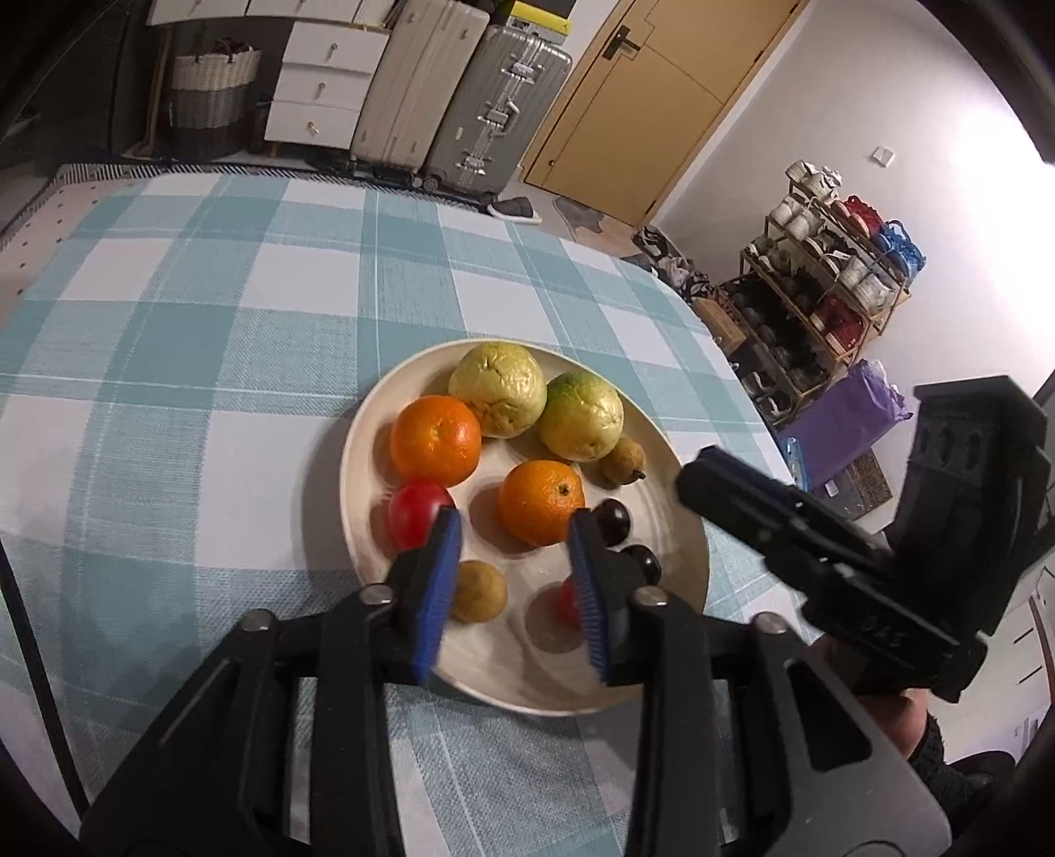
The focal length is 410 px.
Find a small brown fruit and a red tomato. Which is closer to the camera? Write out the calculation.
Small brown fruit: at (624, 465), depth ≈ 26.1 cm
Red tomato: at (415, 507), depth ≈ 17.2 cm
Compare the depths: 17.2 < 26.1
Closer to the camera: red tomato
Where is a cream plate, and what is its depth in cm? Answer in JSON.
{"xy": [521, 662], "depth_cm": 17.0}
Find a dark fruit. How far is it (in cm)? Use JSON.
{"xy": [610, 513], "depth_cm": 22.0}
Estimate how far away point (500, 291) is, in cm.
37.1
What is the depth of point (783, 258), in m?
1.62
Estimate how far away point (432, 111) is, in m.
1.29
